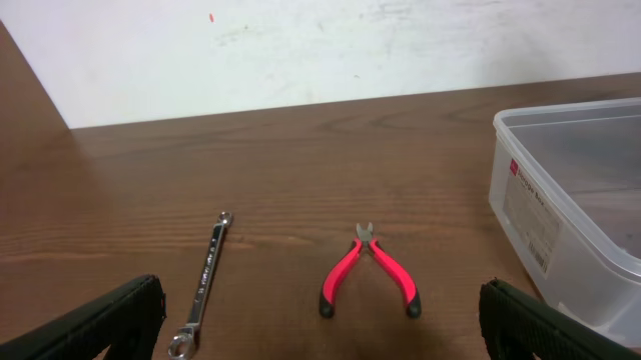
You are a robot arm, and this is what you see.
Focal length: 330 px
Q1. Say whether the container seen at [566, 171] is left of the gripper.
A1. No

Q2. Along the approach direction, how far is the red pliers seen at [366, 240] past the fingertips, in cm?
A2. 18.4cm

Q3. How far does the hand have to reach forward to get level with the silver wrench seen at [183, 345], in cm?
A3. 9.8cm

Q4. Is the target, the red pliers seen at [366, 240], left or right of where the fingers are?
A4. Right

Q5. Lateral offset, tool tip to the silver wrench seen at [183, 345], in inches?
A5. Left by 4.2in

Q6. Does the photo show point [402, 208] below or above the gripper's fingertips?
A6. Above

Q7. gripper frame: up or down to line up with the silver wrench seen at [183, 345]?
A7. Down

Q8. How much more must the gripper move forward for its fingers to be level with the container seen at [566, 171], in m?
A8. 0.236m

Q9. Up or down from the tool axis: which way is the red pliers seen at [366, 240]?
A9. Down

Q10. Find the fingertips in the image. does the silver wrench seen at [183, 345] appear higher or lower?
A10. Lower

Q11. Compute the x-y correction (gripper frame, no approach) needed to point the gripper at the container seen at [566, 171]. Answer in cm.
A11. Right by 25.4cm, then down by 6.7cm

